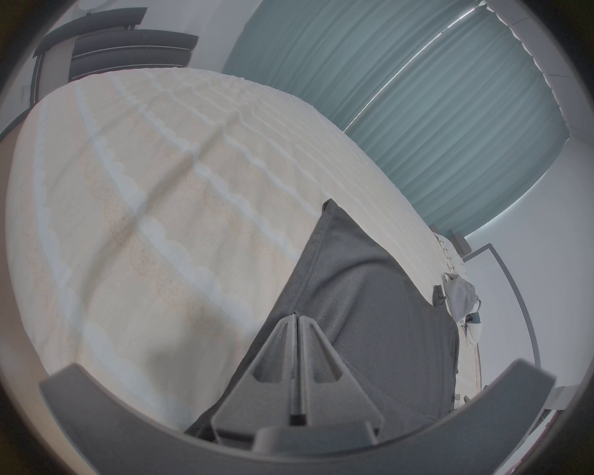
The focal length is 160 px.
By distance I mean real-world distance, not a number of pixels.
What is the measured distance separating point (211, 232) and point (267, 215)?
0.204 ft

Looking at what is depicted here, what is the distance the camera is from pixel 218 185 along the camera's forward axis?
0.147 m

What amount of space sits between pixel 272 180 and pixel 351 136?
151.3 cm

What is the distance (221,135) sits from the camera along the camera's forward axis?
0.185 meters

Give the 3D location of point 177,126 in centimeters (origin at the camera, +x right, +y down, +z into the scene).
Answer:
(-15.2, -14.3, 15.0)

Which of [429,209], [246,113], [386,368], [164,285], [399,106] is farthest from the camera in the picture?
[429,209]

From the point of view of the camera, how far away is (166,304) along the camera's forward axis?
0.078m

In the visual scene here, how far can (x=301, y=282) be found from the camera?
0.139 metres

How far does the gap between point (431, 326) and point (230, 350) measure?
0.389m

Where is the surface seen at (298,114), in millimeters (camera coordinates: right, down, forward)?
(8, -462, 512)

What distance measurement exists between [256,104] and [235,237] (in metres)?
0.412

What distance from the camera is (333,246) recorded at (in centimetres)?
18.5

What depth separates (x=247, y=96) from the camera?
350 mm

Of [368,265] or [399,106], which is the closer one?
[368,265]

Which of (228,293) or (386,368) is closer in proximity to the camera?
(228,293)

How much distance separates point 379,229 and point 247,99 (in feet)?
1.527

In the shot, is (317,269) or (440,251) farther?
(440,251)

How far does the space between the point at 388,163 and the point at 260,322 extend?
1.679 m

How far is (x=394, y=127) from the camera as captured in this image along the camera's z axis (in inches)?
43.30

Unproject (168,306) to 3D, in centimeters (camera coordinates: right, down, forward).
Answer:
(-7.9, 4.2, 7.8)

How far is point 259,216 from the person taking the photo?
0.517 ft

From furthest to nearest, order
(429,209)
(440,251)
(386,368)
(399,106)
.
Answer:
(429,209), (399,106), (440,251), (386,368)

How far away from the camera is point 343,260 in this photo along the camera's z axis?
7.17 inches
